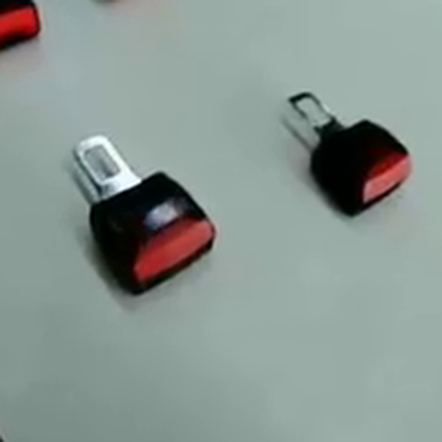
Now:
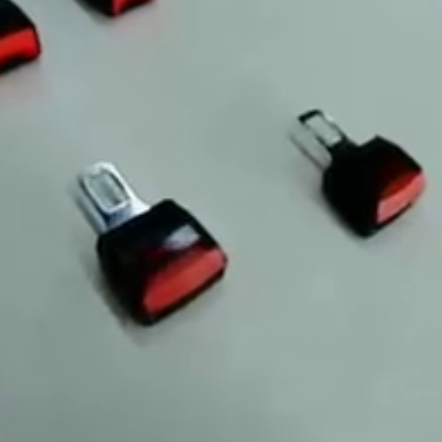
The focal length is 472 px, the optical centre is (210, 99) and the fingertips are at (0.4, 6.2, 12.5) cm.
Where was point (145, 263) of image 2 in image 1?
[136, 232]
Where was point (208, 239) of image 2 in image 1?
[198, 211]
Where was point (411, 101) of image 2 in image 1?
[402, 89]
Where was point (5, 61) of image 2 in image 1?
[5, 38]
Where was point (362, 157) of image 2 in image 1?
[349, 138]
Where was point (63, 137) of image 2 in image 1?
[60, 113]
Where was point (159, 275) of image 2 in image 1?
[150, 244]
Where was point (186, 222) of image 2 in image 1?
[177, 193]
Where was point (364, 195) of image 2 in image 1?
[351, 175]
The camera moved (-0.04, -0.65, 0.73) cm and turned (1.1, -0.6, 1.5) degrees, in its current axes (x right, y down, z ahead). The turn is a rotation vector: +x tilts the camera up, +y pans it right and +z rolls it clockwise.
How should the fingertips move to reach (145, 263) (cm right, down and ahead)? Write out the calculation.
Same point in image 1: (136, 232)
Lens distortion: too large to triangulate
Depth by eye ≈ 19.9 cm
Right of the camera ≈ -2.9 cm
Down from the camera ≈ 7.3 cm
Offset = (right, down, depth) - fingertips = (-2.9, 7.3, 19.9) - (0.4, 6.2, 12.5) = (-3.3, 1.1, 7.4) cm
Is that point where the fingertips would close? no
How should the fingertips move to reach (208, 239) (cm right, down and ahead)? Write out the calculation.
Same point in image 1: (198, 211)
Lens distortion: too large to triangulate
Depth by eye ≈ 21.2 cm
Right of the camera ≈ -0.1 cm
Down from the camera ≈ 6.5 cm
Offset = (right, down, depth) - fingertips = (-0.1, 6.5, 21.2) - (0.4, 6.2, 12.5) = (-0.5, 0.3, 8.7) cm
Is that point where the fingertips would close? no
